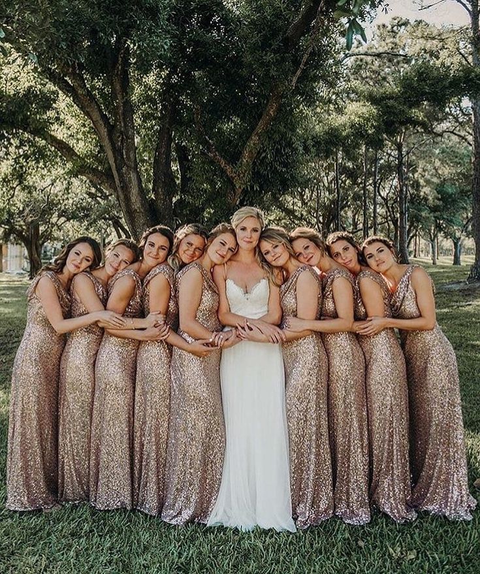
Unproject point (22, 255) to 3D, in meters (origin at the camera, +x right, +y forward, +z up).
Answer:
(-27.69, 74.44, 3.99)

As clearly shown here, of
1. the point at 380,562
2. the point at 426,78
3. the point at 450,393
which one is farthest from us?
the point at 426,78

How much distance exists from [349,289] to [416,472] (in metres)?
1.71

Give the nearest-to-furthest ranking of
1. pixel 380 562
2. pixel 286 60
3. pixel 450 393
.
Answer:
pixel 380 562 < pixel 450 393 < pixel 286 60

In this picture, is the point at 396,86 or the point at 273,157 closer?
the point at 273,157

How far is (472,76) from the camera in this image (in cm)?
1552

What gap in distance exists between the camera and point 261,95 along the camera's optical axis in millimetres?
11828

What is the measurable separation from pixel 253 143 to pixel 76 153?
4.87 metres

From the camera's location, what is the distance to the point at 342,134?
19344 millimetres

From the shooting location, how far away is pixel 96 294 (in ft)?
17.1

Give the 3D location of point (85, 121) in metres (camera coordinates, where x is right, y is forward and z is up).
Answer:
(-3.69, 14.00, 3.96)

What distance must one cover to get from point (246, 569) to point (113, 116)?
10201mm

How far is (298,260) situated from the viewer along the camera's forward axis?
17.0ft

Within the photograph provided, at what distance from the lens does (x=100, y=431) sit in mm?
5031

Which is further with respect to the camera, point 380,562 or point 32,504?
point 32,504

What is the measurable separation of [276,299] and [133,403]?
1535 mm

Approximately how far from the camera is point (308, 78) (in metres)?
11.3

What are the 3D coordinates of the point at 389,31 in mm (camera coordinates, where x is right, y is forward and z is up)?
(6630, 25922, 11350)

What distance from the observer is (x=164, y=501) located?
4977 mm

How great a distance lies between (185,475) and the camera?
4867 mm

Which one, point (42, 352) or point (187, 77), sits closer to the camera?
point (42, 352)

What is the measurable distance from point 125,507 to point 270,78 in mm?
8243

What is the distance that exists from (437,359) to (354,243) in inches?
49.1
